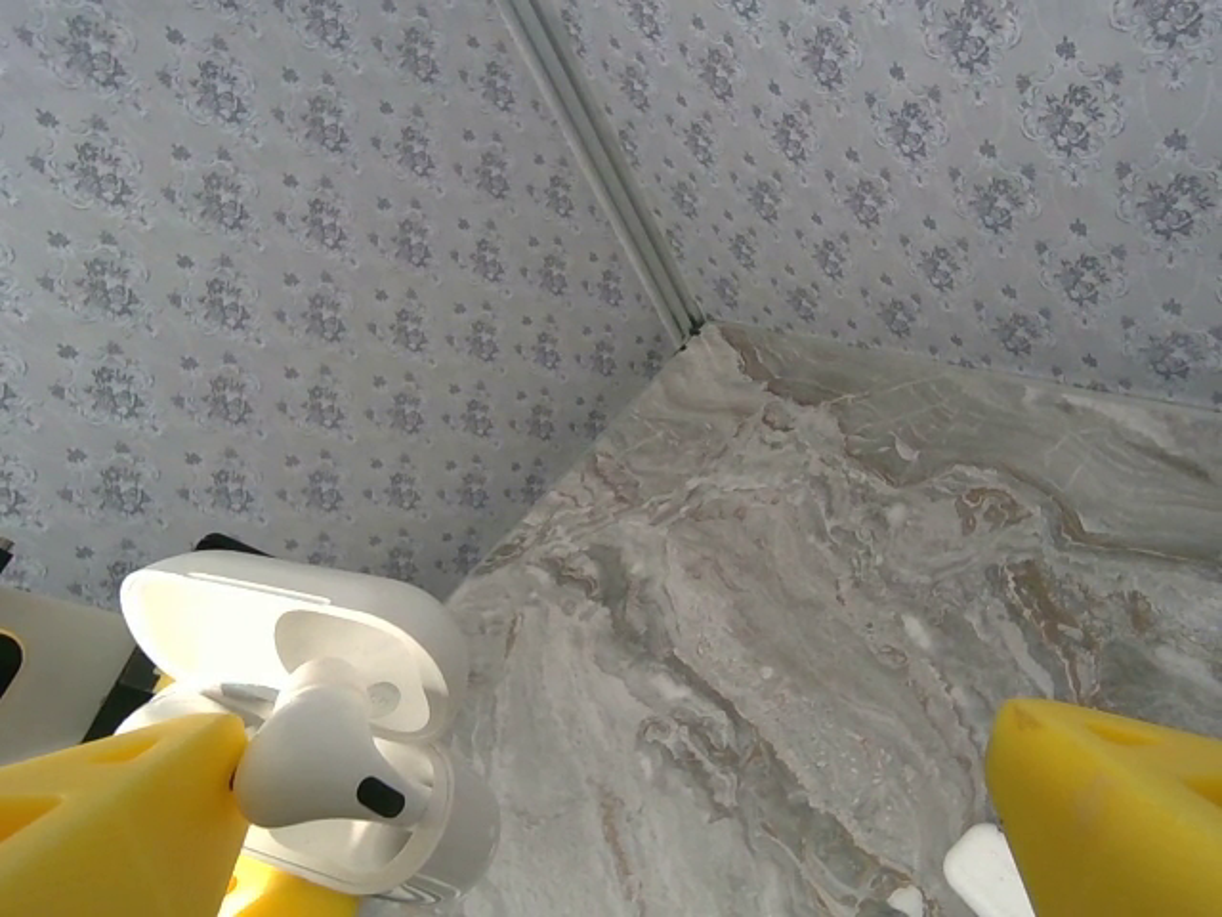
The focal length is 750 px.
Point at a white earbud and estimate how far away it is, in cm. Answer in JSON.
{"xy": [312, 765], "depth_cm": 8.8}
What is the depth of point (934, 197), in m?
0.597
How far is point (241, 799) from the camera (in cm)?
8.9
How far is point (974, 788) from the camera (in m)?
0.453
